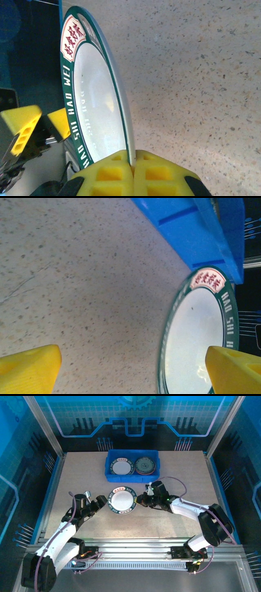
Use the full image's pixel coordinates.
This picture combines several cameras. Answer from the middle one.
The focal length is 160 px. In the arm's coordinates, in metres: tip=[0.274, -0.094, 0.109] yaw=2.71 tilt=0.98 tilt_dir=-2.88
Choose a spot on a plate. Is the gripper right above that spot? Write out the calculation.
Plate: at (195, 333)
Spot straight below the gripper: (59, 335)
Offset right in the picture ≈ 0.108 m
Offset up in the picture ≈ 0.000 m
Picture right, in the arm's axes = (cos(yaw), sin(yaw)) = (cos(2.71), sin(2.71)) = (-0.908, 0.418)
Picture up, in the arm's axes = (-sin(yaw), cos(yaw)) = (-0.418, -0.908)
Move = offset right · picture right + offset up · picture up = 0.108 · (-0.908, 0.418) + 0.000 · (-0.418, -0.908) = (-0.098, 0.045) m
New position = tip + move = (0.274, -0.094) + (-0.098, 0.045) = (0.176, -0.049) m
Length of the move = √((-0.098)² + 0.045²) = 0.108 m
Lined up (within 0.02 m)? 0.108 ≥ 0.02, so no
